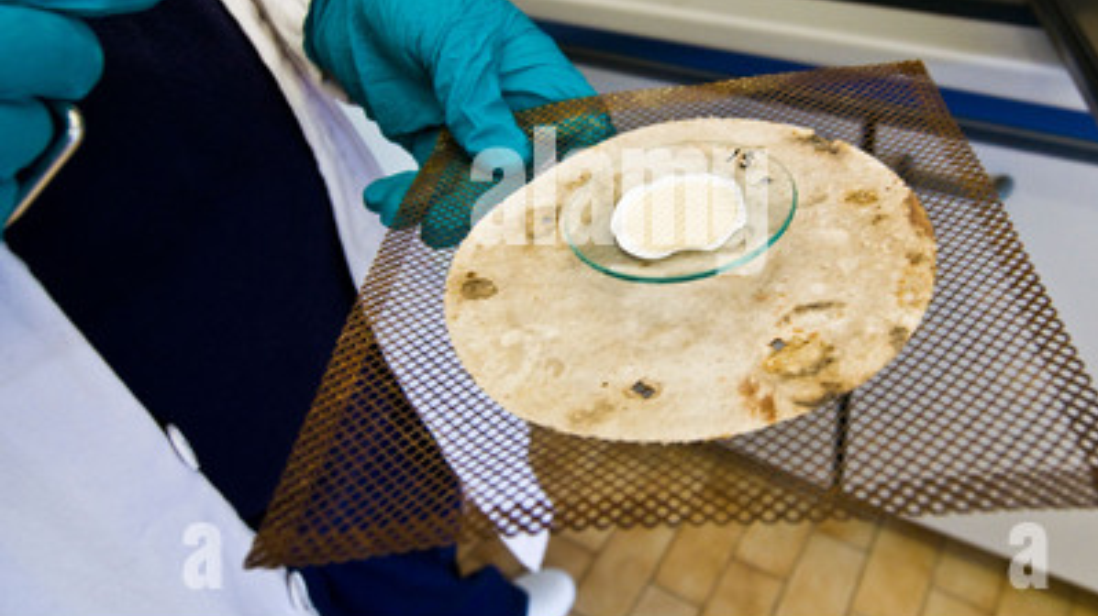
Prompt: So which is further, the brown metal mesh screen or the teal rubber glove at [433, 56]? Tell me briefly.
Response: The teal rubber glove is the farther one.

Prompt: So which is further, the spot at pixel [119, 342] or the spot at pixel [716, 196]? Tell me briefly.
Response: The spot at pixel [119, 342] is the farther one.

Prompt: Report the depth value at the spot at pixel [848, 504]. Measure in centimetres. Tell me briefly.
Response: 33.2 cm from the camera.

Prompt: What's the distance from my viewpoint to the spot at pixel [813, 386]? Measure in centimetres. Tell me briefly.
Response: Approximately 36.2 cm.

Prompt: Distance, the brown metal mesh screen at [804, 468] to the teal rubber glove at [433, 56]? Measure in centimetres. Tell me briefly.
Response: That's roughly 29.3 cm.

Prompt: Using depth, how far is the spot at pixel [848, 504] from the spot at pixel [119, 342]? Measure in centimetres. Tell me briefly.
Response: roughly 38.0 cm

